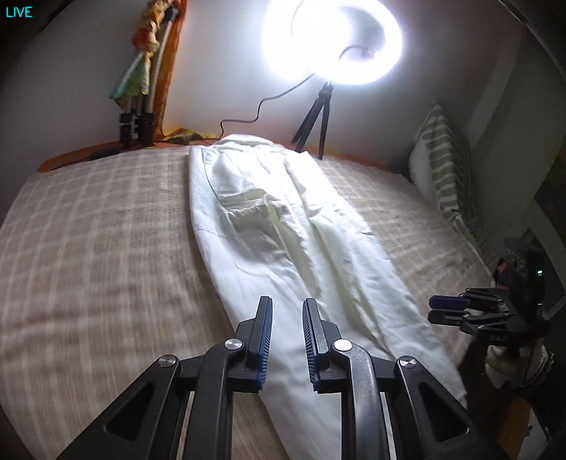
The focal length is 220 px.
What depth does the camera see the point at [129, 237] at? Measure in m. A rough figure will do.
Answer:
Approximately 0.21 m.
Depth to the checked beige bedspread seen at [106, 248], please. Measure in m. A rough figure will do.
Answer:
Somewhere near 0.19 m.
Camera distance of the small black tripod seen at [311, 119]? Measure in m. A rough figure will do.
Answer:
0.48 m, roughly.
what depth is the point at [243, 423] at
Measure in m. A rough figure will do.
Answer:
Approximately 0.13 m.
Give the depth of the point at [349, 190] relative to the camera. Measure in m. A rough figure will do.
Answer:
The camera is 0.45 m from the point at [349, 190].
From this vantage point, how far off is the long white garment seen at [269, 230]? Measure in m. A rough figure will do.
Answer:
It's roughly 0.25 m from the lens.
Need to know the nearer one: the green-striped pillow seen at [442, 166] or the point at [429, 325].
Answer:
Going with the point at [429, 325].
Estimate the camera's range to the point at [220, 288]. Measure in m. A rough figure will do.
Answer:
Around 0.19 m.
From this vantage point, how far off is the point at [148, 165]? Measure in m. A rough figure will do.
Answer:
The point at [148, 165] sits about 0.30 m away.
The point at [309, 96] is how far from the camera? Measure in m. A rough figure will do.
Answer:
Roughly 0.49 m.
